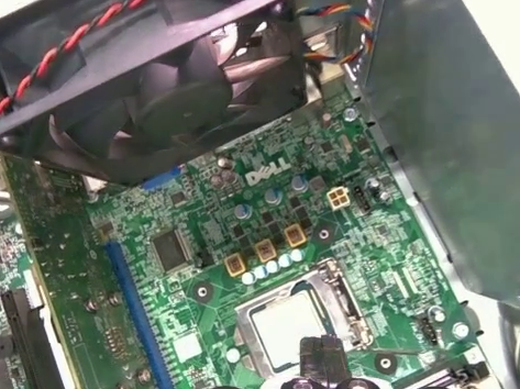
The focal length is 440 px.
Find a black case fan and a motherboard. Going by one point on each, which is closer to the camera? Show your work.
Black case fan: at (200, 67), depth ≈ 14.3 cm
Motherboard: at (186, 281), depth ≈ 23.9 cm
Compare the depths: 14.3 < 23.9
Answer: black case fan
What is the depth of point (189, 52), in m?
0.140
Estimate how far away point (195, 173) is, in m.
0.248
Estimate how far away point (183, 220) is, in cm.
24.5
